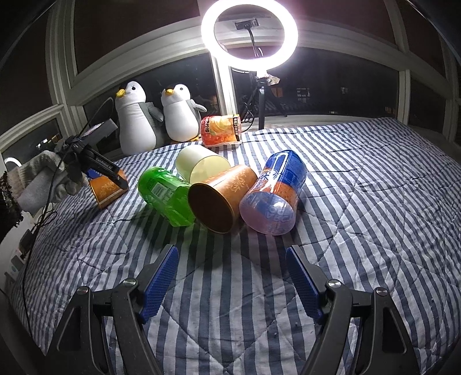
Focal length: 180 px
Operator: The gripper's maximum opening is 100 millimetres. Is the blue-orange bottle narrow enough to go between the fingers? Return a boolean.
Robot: true
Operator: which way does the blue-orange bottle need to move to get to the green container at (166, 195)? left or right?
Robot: left
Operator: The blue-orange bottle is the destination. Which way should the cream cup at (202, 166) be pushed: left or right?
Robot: right
